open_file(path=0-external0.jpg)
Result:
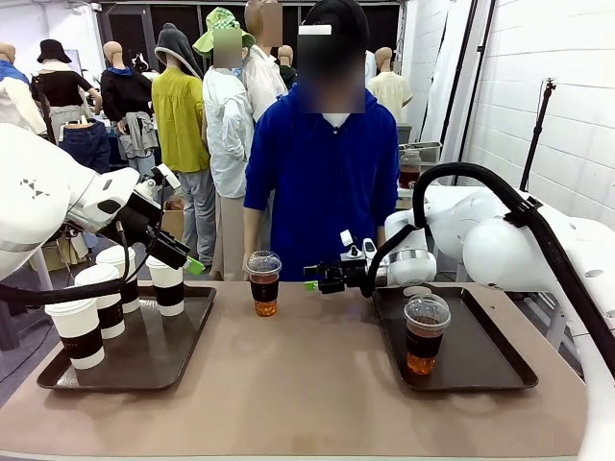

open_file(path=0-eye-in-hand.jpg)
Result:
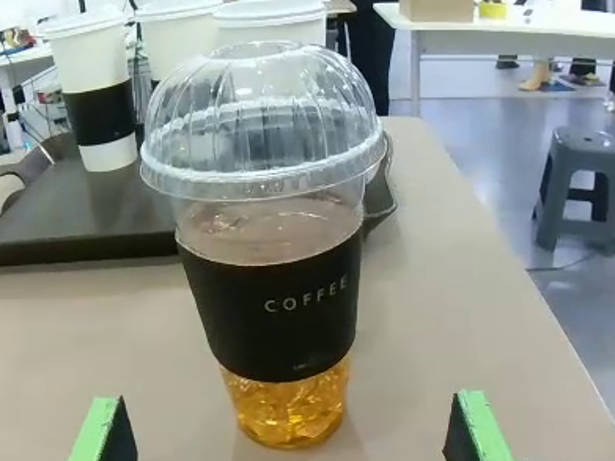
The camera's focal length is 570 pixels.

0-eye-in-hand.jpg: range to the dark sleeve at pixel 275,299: 206 millimetres
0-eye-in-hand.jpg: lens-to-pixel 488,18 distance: 1573 millimetres
